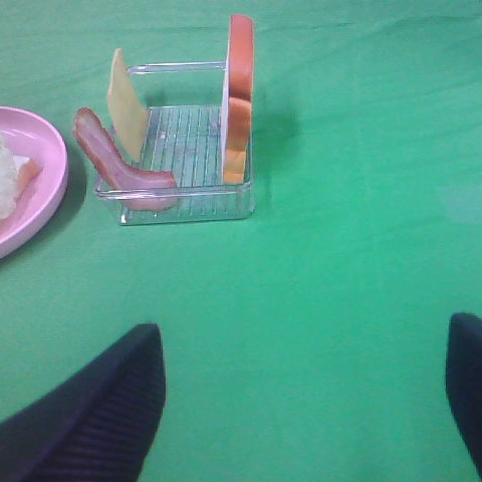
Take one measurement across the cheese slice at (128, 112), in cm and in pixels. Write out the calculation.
Actual size ≈ 8.8 cm
Endpoints: (112, 62), (141, 150)
Apparent size = √((141 - 112)² + (150 - 62)²) = 93 px
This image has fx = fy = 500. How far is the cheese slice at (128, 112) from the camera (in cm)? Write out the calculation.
Distance from the camera = focal length · actual size / apparent size = 500 · 8.8 / 93 = 47.3 cm
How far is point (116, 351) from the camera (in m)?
0.100
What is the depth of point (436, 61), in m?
0.631
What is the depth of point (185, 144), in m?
0.532
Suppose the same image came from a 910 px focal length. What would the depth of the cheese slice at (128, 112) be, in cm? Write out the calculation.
Distance from the camera = focal length · actual size / apparent size = 910 · 8.8 / 93 = 86.1 cm
